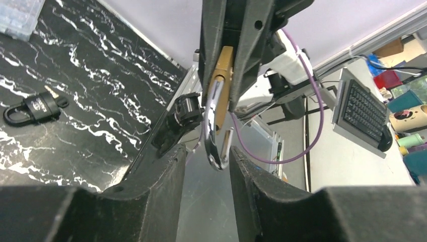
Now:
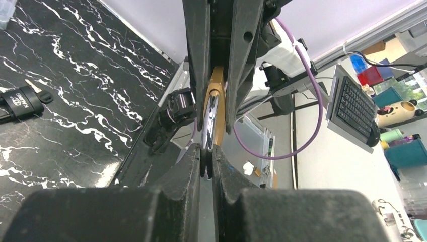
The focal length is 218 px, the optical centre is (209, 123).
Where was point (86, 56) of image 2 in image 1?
[99, 64]
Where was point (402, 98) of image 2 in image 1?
[422, 102]
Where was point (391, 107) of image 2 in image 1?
[410, 111]
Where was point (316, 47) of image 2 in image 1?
[322, 51]
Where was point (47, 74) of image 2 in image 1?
[64, 81]
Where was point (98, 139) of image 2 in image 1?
[109, 141]
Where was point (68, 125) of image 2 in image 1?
[82, 128]
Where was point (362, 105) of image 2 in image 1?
[372, 108]
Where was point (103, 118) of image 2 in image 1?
[114, 122]
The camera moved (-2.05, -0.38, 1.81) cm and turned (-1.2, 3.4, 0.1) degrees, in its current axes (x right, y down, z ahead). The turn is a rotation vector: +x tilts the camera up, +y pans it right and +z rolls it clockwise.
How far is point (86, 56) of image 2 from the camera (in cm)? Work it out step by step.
Match in image 1: (99, 64)
Lens distortion: small
With the camera's turn undone = (99, 64) rotated by (1.2, -3.4, -0.1) degrees = (81, 57)
Shift in x = 81 - 86 = -5 px, too small to triangulate
Estimated depth ≈ 56.5 cm
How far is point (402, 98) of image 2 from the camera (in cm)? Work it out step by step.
Match in image 1: (422, 102)
Lens distortion: small
With the camera's turn undone = (422, 102) rotated by (1.2, -3.4, -0.1) degrees = (398, 98)
Shift in x = 398 - 402 = -4 px, too small to triangulate
Estimated depth ≈ 246.6 cm
